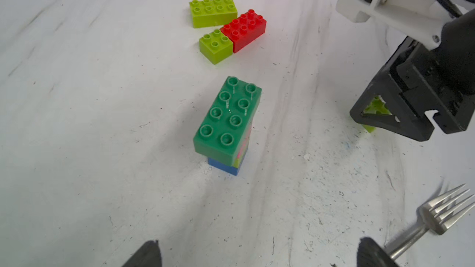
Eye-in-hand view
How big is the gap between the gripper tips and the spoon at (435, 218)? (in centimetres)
23.3 centimetres

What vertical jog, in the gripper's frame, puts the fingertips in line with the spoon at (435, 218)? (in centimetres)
11.0 centimetres down

